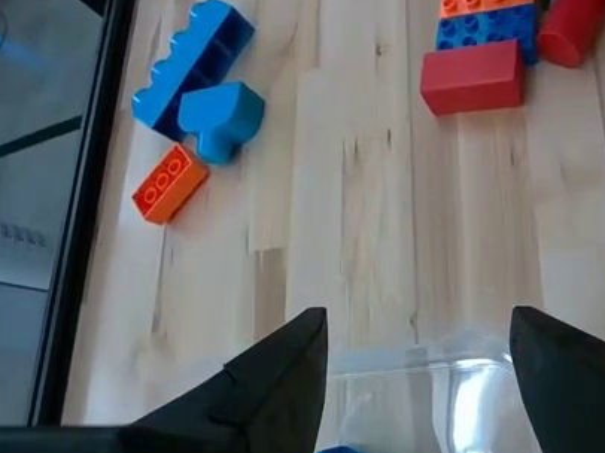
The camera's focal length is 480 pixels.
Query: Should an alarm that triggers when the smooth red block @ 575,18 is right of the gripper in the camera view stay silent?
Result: No
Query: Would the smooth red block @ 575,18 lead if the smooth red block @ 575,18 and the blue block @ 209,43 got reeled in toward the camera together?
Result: Yes
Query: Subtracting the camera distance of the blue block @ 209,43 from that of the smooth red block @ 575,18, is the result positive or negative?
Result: Negative
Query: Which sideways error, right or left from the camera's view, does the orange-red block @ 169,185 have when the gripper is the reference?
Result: Left
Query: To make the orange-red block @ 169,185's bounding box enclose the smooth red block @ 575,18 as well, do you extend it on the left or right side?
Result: Right
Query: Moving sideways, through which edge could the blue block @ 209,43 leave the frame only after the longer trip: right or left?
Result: Right
